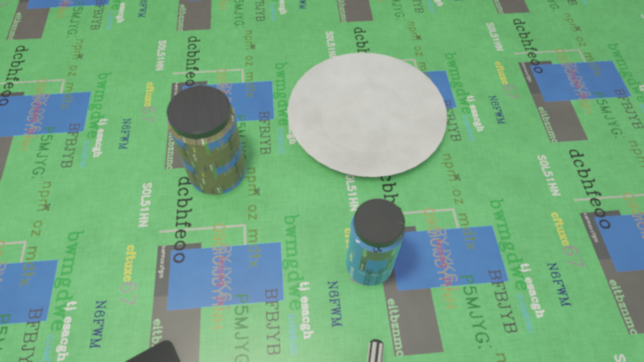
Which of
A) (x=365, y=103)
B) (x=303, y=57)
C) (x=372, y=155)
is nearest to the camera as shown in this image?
(x=372, y=155)

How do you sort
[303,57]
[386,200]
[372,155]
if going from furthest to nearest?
[303,57] → [372,155] → [386,200]

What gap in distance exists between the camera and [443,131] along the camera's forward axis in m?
0.789

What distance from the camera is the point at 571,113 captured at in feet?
2.746

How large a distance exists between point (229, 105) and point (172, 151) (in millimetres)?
192

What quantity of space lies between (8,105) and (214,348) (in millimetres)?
549

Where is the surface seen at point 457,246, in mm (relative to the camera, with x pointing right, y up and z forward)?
(192, -92, 707)

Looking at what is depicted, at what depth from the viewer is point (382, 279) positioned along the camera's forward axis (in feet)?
2.167

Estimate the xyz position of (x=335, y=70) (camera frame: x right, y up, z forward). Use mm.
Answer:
(23, 190, 862)

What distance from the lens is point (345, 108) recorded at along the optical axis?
83.1 cm

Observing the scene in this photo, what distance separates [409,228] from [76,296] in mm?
463

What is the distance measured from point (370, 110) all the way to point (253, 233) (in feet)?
0.943

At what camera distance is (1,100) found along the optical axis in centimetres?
83.6

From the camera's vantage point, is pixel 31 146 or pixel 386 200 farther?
pixel 31 146

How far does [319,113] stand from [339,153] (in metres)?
0.089

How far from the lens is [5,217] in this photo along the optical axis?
0.722 meters

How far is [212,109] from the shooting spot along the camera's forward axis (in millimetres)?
635

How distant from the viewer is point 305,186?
0.756 meters

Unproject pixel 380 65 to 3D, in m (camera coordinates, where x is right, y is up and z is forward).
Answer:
(0.102, 0.201, 0.869)

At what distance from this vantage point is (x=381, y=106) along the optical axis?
834 mm

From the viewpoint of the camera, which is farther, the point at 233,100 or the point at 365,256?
the point at 233,100

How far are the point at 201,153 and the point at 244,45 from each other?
1.109 ft
